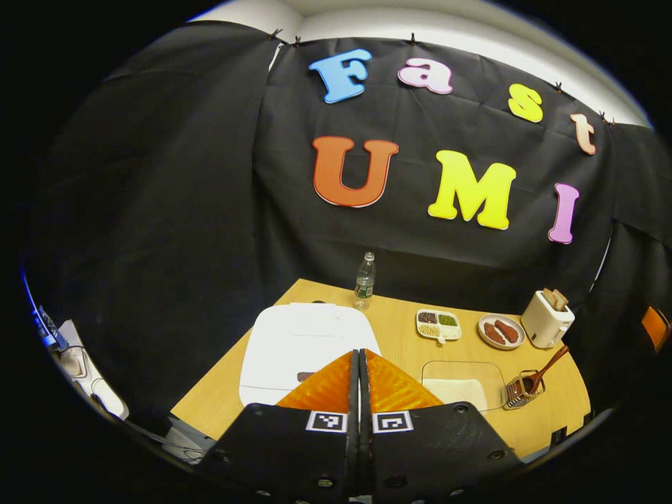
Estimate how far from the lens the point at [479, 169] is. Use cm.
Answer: 60.6 cm.
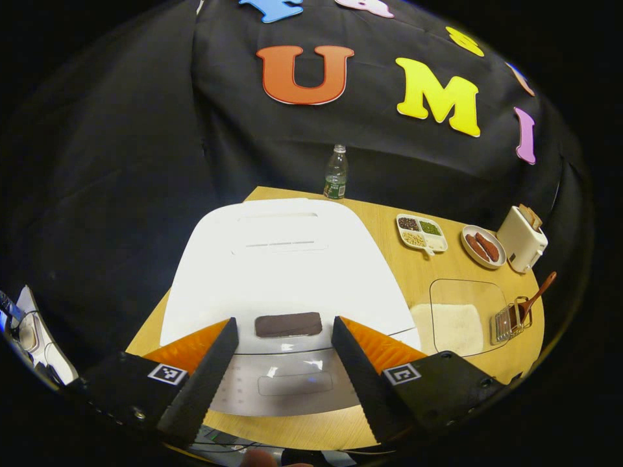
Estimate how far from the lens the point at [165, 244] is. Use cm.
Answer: 61.2 cm.
